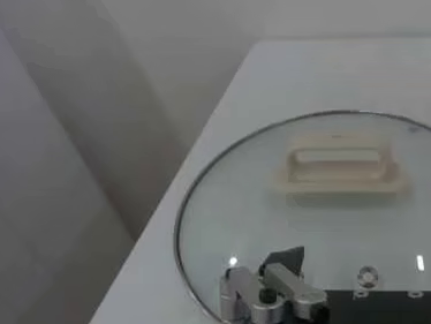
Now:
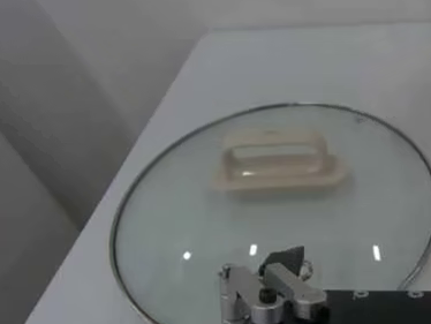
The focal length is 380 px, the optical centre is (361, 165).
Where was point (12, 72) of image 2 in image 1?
[82, 75]
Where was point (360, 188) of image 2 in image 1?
[419, 197]
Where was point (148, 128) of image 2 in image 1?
[207, 130]
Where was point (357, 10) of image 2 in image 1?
[409, 23]
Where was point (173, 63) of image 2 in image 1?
[227, 71]
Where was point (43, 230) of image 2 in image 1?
[99, 225]
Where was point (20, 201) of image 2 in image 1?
[81, 196]
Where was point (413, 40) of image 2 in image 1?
out of view
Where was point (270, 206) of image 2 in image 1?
[329, 211]
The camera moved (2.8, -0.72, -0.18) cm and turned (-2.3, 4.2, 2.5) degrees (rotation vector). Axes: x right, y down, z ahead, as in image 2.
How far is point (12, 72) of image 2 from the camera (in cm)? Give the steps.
Match in image 1: (82, 75)
Lens distortion: too large to triangulate
Depth ~ 60.0 cm
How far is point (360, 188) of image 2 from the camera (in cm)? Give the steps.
Match in image 1: (419, 197)
Lens distortion: small
Corrected for the turn = (419, 197) rotated by (2.3, -4.2, -2.5) degrees = (392, 180)
Shift in x = 392 - 360 = 32 px
Pixels from centre = 392 - 361 = 31 px
Depth = (focal length * move right - pixels from centre * move ahead) / shift = (380 * 2.8 - 31 * (-0.18)) / 32 = (1064 - (-5.58)) / 32 = 1069.58 / 32 = 33.4 cm
